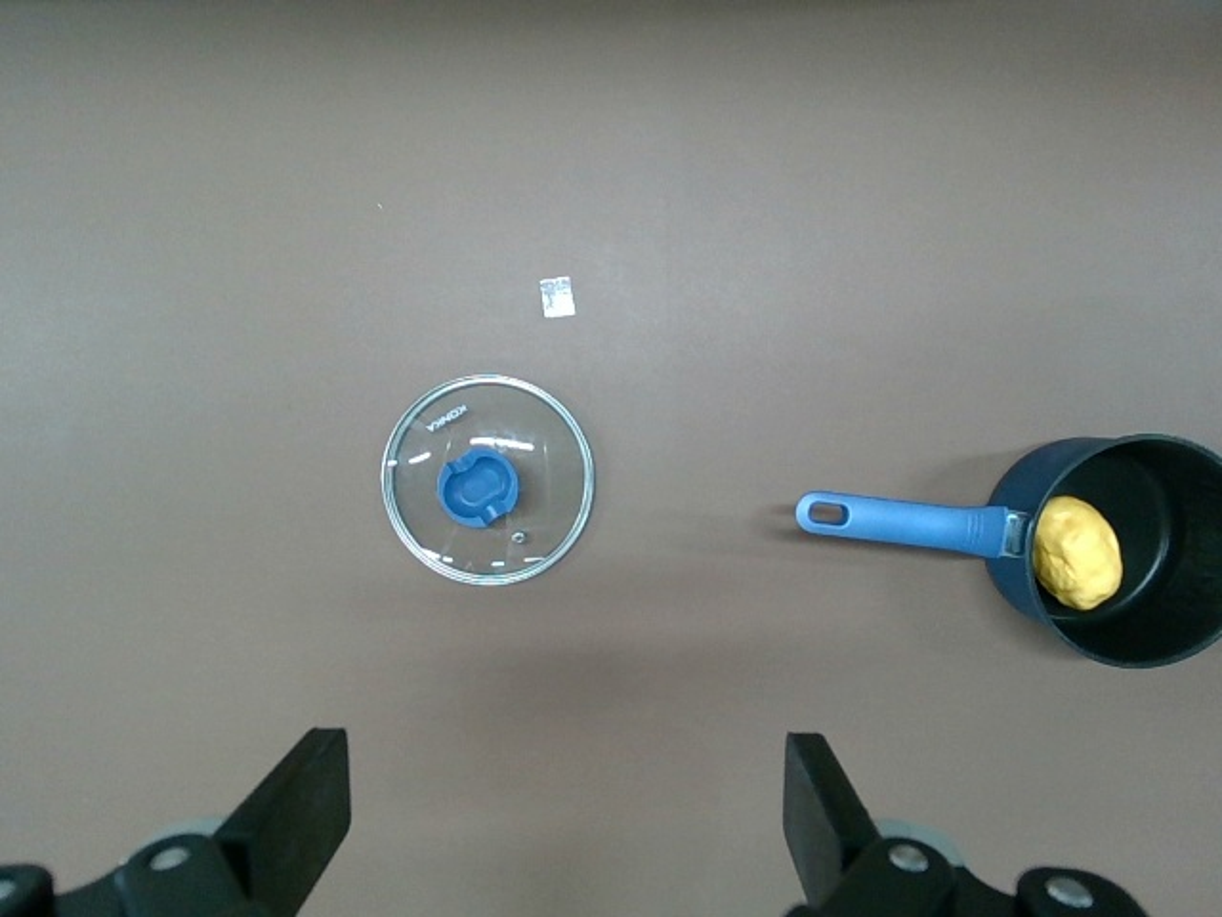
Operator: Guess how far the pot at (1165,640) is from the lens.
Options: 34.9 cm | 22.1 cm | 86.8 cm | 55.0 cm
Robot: 55.0 cm
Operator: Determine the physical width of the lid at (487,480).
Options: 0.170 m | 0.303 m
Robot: 0.170 m
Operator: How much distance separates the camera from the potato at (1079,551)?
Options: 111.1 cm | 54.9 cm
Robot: 54.9 cm
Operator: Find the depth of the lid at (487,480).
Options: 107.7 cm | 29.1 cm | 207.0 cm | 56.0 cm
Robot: 56.0 cm
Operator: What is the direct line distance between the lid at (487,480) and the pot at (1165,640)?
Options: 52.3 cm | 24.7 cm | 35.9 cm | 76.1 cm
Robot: 52.3 cm
